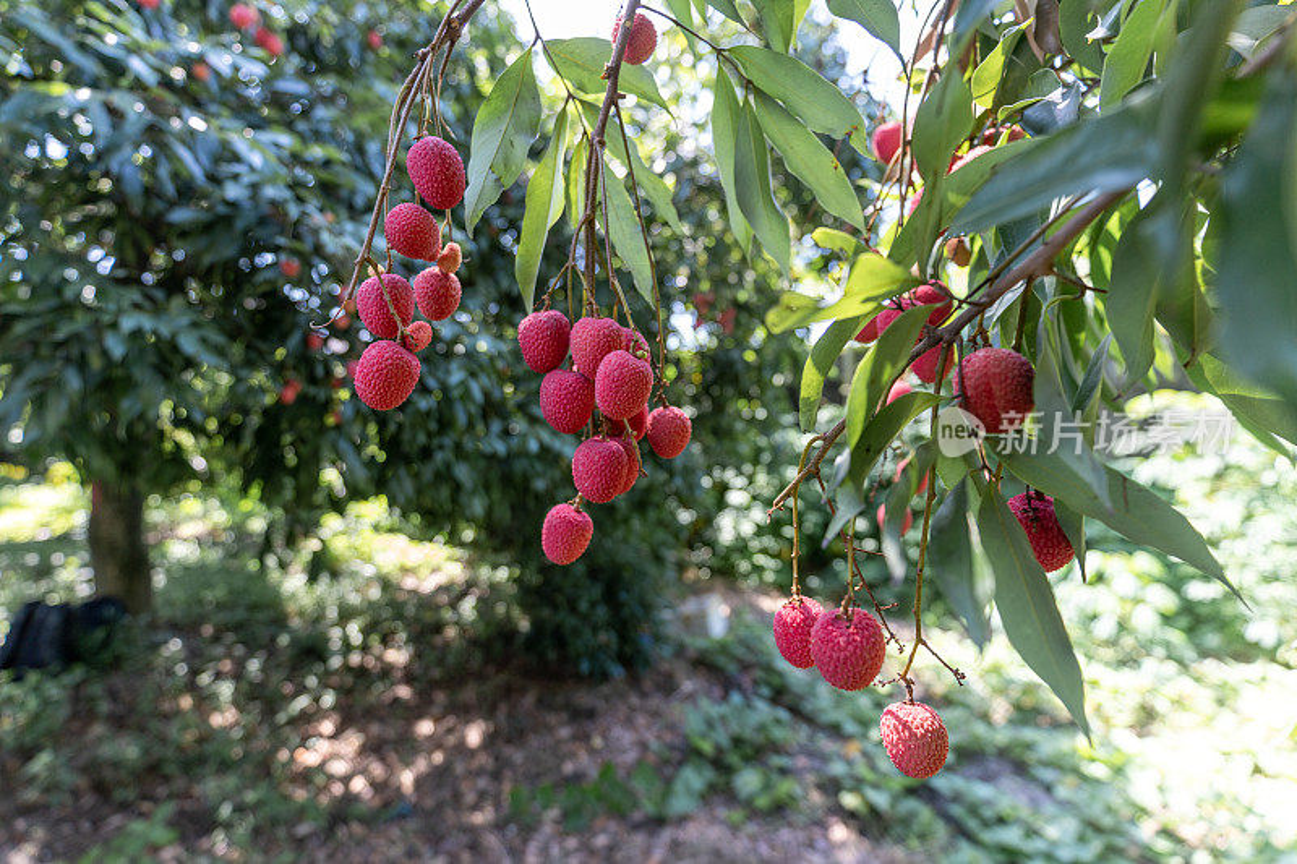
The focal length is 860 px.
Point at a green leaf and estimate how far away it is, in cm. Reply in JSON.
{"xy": [1030, 607], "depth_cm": 36.8}
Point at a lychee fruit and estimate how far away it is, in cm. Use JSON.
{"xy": [997, 388], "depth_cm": 33.8}
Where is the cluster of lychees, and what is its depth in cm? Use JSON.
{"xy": [402, 295], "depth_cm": 43.7}
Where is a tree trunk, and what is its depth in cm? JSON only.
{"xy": [120, 545], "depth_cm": 254.2}
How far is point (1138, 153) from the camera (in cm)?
24.5
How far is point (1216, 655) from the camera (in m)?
2.510
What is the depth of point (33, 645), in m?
2.312
